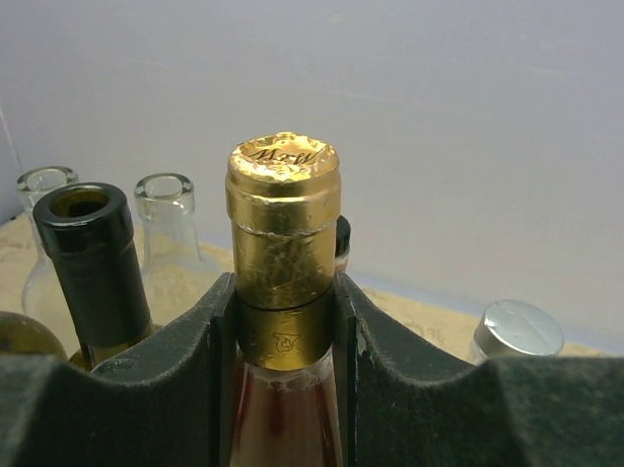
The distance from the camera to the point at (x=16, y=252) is 22 inches.
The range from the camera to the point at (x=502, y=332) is 7 inches.
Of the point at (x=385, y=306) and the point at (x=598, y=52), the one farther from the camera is the point at (x=385, y=306).
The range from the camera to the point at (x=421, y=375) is 3 inches.
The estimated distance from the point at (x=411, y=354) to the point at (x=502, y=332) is 5 inches.
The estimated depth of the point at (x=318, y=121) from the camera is 18 inches.
